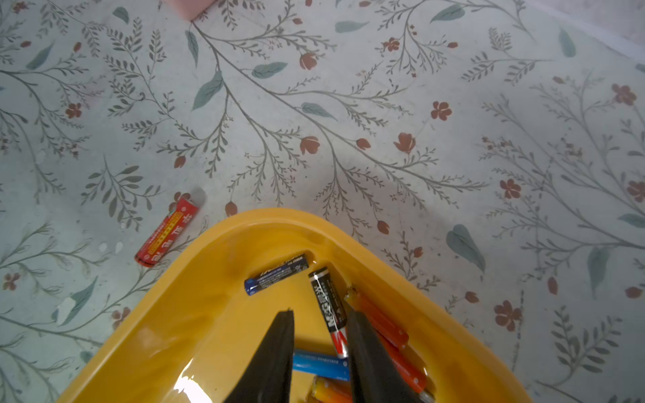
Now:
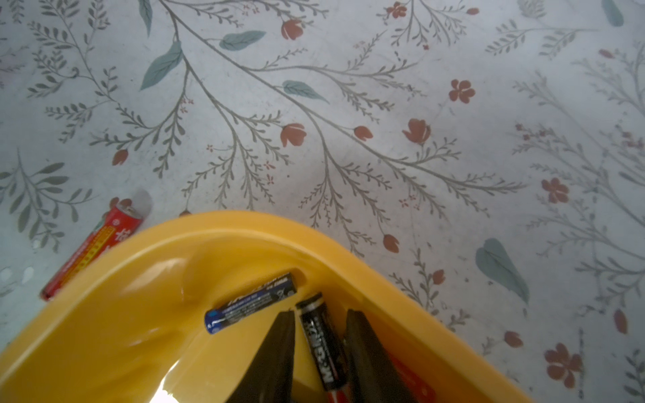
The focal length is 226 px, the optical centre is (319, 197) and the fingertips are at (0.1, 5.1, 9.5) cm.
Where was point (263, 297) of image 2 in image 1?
[286, 270]
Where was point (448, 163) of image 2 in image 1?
[428, 167]
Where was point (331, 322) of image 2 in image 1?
[333, 286]
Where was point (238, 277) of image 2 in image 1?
[267, 256]
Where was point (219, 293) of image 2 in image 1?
[253, 267]
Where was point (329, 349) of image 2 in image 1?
[332, 304]
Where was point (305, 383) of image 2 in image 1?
[313, 335]
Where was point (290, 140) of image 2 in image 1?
[307, 149]
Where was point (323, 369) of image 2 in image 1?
[327, 317]
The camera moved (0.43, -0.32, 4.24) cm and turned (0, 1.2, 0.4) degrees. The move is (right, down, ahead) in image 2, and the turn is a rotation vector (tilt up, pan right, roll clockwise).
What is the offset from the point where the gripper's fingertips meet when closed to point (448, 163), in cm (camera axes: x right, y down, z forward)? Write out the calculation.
In image 1: (428, 167)
Lens distortion: small
Without the rotation = (428, 167) rotated by (0, -1.2, -0.4) degrees = (422, 167)
Parallax in x = 422 - 448 = -26 px
Pixels from centre = 422 - 319 = 103 px
Depth = (focal length * move right - pixels from centre * move ahead) / parallax = (226 * 0.43 - 103 * 4.24) / (-26) = (97.18 - 436.72) / (-26) = -339.54 / (-26) = 13.1 cm
Right of the camera ≈ 7.5 cm
Down from the camera ≈ -1.8 cm
Offset = (right, down, depth) - fingertips = (7.5, -1.8, 13.1) - (0.1, 5.1, 9.5) = (7.4, -6.9, 3.6) cm
Between the fingers? no
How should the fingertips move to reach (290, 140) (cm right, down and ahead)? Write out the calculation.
In image 1: (307, 149)
Lens distortion: small
Without the rotation = (307, 149) rotated by (0, -1.2, -0.4) degrees = (302, 149)
Parallax in x = 302 - 290 = 12 px
Pixels from centre = 302 - 319 = -17 px
Depth = (focal length * move right - pixels from centre * move ahead) / parallax = (226 * 0.43 - (-17) * 4.24) / 12 = (97.18 - (-72.08)) / 12 = 169.26 / 12 = 14.1 cm
Right of the camera ≈ -1.8 cm
Down from the camera ≈ -3.3 cm
Offset = (right, down, depth) - fingertips = (-1.8, -3.3, 14.1) - (0.1, 5.1, 9.5) = (-1.9, -8.4, 4.6) cm
Between the fingers? no
